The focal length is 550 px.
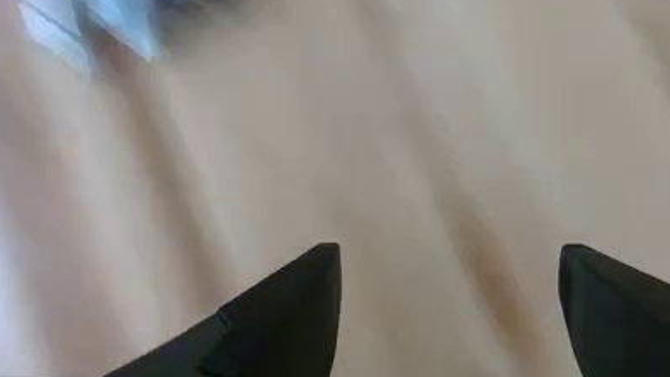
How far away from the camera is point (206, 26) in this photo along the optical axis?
24.7 centimetres

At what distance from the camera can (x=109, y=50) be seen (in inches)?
10.14

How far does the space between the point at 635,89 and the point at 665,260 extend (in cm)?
6.7

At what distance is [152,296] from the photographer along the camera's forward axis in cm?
24.4

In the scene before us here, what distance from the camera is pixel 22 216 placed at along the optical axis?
10.33 inches

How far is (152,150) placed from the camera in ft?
0.817

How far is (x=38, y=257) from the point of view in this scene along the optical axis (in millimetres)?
259

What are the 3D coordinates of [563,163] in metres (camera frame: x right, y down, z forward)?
(0.089, -0.010, 0.204)

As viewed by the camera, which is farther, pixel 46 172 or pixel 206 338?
pixel 46 172

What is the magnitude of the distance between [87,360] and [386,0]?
19.8 centimetres

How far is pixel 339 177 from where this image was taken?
0.227 meters

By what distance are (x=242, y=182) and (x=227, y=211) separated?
0.014m

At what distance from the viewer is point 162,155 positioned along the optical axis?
0.248m

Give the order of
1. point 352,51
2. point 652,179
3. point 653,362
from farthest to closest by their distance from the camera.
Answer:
point 352,51, point 652,179, point 653,362

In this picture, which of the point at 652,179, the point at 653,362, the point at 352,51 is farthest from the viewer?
the point at 352,51

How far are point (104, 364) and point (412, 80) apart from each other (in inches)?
6.94

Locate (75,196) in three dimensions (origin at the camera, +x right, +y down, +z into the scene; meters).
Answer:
(-0.112, 0.003, 0.257)

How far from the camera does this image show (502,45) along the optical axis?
213mm

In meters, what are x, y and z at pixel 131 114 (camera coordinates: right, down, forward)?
(-0.087, -0.033, 0.253)

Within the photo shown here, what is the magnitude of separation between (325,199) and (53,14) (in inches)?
6.06

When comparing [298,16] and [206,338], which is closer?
[206,338]

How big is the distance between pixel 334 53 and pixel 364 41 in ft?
0.045

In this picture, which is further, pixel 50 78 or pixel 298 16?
pixel 50 78
